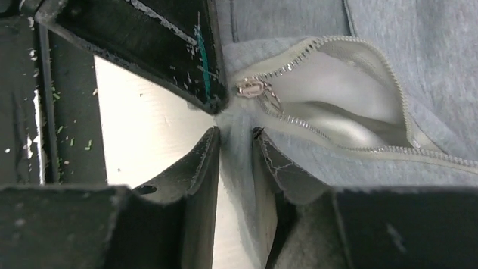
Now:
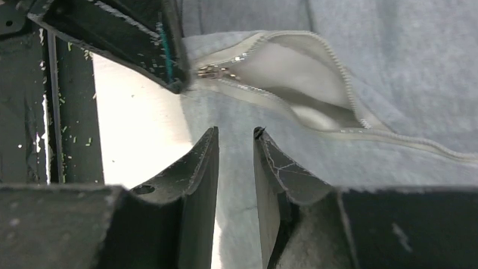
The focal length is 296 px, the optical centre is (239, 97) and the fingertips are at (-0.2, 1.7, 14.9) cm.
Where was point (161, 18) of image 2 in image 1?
[199, 19]
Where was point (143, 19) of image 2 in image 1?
[179, 20]
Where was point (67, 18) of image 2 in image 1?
[85, 21]
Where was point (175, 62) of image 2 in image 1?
[214, 75]
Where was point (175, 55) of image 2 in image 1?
[216, 66]
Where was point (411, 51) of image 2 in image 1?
[456, 58]
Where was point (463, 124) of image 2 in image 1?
out of view
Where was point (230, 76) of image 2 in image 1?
[270, 91]
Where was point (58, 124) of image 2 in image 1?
[52, 124]
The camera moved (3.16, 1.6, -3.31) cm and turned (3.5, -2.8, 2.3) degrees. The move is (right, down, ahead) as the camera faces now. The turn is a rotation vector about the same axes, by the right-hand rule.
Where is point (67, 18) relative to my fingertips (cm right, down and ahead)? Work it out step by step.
Same point in image 1: (85, 21)
Lens distortion: small
Without the rotation = (85, 21) rotated by (-3.5, 2.8, -2.3) degrees = (102, 47)
Parallax in x = 102 − 67 = 35 px
Pixels from centre = 102 − 239 = -137 px
Depth = (focal length × move right − pixels from centre × move ahead) ÷ parallax = (296 × 3.16 − (-137) × (-3.31)) ÷ 35 = (935.36 − 453.47) ÷ 35 = 481.89 ÷ 35 = 13.8 cm
Right of the camera = (x − centre x) × depth ÷ focal length = (67 − 239) × 13.8 ÷ 296 = -8.0 cm
Down from the camera = (y − centre y) × depth ÷ focal length = (18 − 97) × 13.8 ÷ 296 = -3.7 cm
Offset = (right, down, depth) − fingertips = (-8.0, -3.7, 13.8) − (-0.2, 1.7, 14.9) = (-7.8, -5.4, -1.1) cm
If I closed now, would that point be between the fingertips? no
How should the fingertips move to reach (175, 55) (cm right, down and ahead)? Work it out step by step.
Same point in image 1: (216, 66)
Lens distortion: small
Without the rotation = (216, 66) rotated by (-3.5, 2.8, -2.3) degrees = (230, 85)
Parallax in x = 230 − 175 = 55 px
Pixels from centre = 230 − 239 = -9 px
Depth = (focal length × move right − pixels from centre × move ahead) ÷ parallax = (296 × 3.16 − (-9) × (-3.31)) ÷ 55 = (935.36 − 29.79) ÷ 55 = 905.57 ÷ 55 = 16.5 cm
Right of the camera = (x − centre x) × depth ÷ focal length = (175 − 239) × 16.5 ÷ 296 = -3.6 cm
Down from the camera = (y − centre y) × depth ÷ focal length = (55 − 97) × 16.5 ÷ 296 = -2.3 cm
Offset = (right, down, depth) − fingertips = (-3.6, -2.3, 16.5) − (-0.2, 1.7, 14.9) = (-3.4, -4.0, 1.6) cm
If I closed now, would that point be between the fingertips? no
